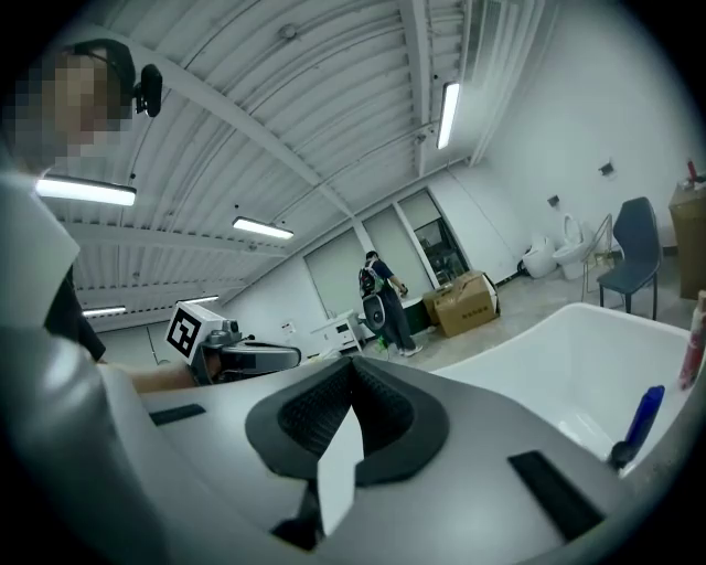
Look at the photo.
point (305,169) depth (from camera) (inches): 70
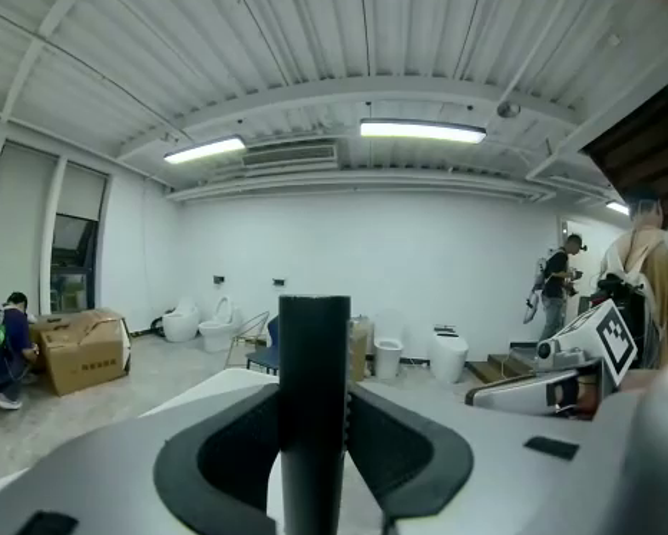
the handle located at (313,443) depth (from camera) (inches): 4
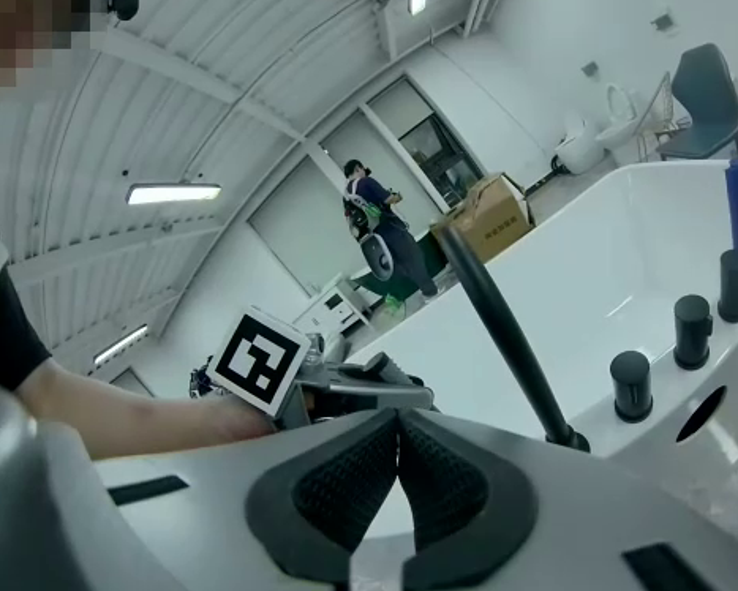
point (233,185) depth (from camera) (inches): 126
